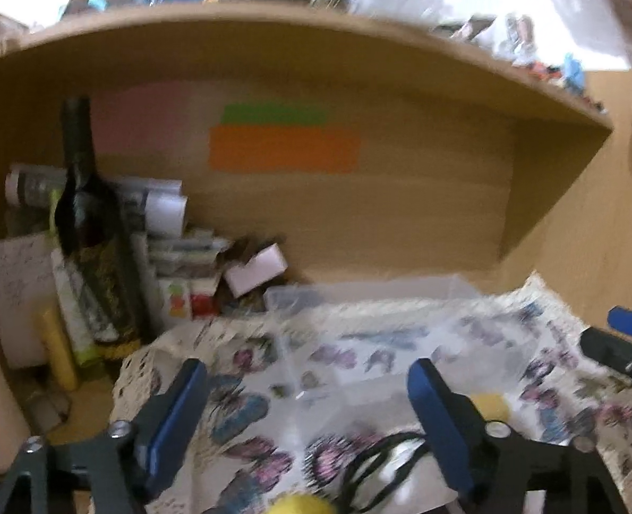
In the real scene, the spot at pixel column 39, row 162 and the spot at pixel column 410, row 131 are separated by 55.0 centimeters, point to point.
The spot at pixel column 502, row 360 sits 26.4 centimeters from the camera.
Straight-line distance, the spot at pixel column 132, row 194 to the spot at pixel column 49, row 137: 22.9 centimeters.
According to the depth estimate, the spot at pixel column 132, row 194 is 27.7 centimeters from the camera.
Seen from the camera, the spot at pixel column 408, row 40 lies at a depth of 20.9 centimeters.
